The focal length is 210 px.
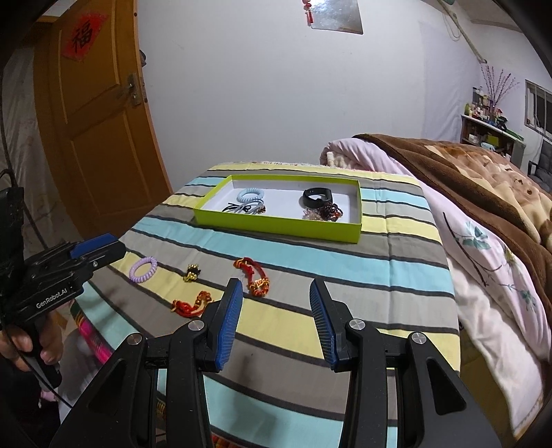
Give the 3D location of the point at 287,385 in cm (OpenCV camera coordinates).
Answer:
(1.2, 13.9, 15.4)

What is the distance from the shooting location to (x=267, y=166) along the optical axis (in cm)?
56.4

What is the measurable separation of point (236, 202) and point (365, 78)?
1.451 meters

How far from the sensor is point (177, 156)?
1311 mm

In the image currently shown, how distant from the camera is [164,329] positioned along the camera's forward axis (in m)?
0.206

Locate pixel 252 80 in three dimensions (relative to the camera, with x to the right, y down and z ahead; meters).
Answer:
(-0.140, -0.947, 1.085)

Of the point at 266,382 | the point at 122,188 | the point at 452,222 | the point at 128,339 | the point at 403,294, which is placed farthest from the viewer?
the point at 122,188

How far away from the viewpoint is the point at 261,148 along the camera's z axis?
4.503 feet

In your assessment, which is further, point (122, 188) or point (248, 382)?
point (122, 188)

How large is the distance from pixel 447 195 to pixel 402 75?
1391 mm

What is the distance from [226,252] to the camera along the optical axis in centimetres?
30.8

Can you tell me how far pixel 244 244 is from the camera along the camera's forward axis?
31.8 cm

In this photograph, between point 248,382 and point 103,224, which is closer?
point 248,382

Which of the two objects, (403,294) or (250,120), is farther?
(250,120)

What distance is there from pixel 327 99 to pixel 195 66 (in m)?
0.898

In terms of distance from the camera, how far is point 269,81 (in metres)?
1.104

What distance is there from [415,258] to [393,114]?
161.9cm

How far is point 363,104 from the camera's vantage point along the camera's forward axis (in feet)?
4.093

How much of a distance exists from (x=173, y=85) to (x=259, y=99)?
23.05 inches

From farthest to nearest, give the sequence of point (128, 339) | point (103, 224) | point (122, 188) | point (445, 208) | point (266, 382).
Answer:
point (103, 224)
point (122, 188)
point (445, 208)
point (266, 382)
point (128, 339)

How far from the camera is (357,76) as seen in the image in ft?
3.664

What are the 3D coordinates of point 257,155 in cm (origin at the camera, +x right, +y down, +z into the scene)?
(-11.9, -52.4, 140.2)

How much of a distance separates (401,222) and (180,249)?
36.9 centimetres
